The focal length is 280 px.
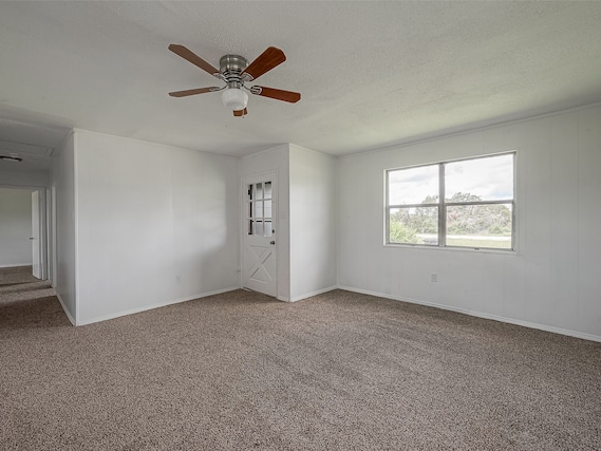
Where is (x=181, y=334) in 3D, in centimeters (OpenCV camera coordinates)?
(-139, 126, 322)

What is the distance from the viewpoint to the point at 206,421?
1.83m

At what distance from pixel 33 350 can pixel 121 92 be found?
8.98ft

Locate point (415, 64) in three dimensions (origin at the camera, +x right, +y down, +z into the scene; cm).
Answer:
(89, -124, 222)

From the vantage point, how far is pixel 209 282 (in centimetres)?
494

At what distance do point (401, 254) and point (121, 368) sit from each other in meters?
3.95

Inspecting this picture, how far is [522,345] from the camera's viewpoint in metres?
2.99

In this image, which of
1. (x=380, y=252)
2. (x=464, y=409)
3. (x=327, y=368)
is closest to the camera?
(x=464, y=409)

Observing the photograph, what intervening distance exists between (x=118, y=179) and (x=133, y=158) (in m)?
0.36

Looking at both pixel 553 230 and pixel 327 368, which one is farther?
pixel 553 230

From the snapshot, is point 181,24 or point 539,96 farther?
point 539,96

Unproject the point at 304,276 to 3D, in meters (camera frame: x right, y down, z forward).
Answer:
(0.06, 0.85, 4.75)

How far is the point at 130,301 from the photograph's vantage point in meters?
3.96

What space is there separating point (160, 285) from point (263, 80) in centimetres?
342

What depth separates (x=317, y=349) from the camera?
2899 millimetres

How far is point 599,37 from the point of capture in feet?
6.39

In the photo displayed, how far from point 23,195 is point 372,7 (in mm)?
10468

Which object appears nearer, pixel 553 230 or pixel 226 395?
pixel 226 395

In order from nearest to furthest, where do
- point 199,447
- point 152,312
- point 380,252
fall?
point 199,447 < point 152,312 < point 380,252

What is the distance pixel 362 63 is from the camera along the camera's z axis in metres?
2.18

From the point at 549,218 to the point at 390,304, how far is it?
224cm

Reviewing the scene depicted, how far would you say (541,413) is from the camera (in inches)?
77.9

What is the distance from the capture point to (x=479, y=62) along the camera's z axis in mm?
2219
